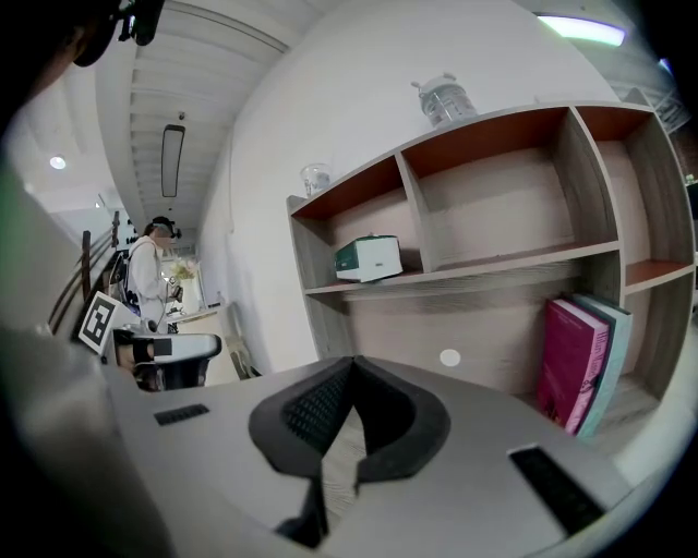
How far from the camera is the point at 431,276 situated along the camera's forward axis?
0.752 ft

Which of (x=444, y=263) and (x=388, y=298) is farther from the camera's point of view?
(x=388, y=298)

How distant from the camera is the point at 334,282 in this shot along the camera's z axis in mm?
470

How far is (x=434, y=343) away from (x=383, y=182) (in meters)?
0.39

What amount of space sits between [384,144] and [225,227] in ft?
4.97

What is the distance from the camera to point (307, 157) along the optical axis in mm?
528

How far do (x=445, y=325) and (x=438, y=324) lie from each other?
1.5 cm

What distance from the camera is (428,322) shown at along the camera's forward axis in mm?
362

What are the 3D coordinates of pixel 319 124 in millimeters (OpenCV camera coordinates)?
(-113, -559, 472)

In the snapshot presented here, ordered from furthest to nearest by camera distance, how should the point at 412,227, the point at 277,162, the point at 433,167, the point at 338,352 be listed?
the point at 277,162 → the point at 338,352 → the point at 412,227 → the point at 433,167

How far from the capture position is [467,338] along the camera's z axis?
0.31 m

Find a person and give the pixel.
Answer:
[147,271]

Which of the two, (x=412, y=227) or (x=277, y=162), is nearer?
(x=412, y=227)

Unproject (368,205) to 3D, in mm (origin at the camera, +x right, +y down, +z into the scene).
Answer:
(48, -190, 415)

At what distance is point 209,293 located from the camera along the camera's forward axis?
2.32m

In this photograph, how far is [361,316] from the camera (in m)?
0.47

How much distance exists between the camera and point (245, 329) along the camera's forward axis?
1242mm

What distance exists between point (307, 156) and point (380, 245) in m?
0.52
